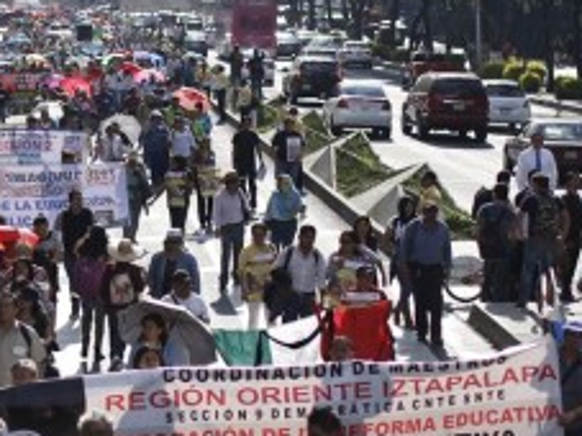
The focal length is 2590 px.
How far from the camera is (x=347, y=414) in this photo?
16295 mm

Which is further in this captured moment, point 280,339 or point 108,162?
point 108,162

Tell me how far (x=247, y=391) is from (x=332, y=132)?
4708 centimetres

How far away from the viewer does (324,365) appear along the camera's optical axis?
16.2 metres

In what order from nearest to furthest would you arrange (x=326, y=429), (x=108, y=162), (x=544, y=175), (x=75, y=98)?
(x=326, y=429), (x=544, y=175), (x=108, y=162), (x=75, y=98)

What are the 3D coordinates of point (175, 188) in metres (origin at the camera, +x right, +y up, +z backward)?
(-1.52, 0.39, -34.15)

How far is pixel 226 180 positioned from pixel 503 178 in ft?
10.6

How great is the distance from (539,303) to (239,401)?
13664 millimetres

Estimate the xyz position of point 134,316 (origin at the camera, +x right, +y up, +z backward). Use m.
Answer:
(-1.28, -0.81, -21.24)

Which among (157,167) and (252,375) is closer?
(252,375)

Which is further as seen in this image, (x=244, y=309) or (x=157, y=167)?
(x=157, y=167)

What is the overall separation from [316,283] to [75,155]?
12181 mm

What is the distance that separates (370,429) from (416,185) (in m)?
21.0

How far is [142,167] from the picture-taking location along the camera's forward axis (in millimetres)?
35980

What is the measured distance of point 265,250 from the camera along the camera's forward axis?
87.0 ft

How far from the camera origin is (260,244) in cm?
2633

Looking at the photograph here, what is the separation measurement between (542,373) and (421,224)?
29.5 feet

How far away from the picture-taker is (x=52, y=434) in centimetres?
1578

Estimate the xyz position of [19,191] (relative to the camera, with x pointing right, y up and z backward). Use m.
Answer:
(-3.63, 0.36, -34.57)

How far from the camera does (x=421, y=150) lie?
59.4m

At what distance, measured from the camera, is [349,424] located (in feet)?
53.5

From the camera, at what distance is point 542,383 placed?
16853 mm

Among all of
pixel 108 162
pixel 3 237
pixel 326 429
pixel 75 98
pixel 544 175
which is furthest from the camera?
pixel 75 98
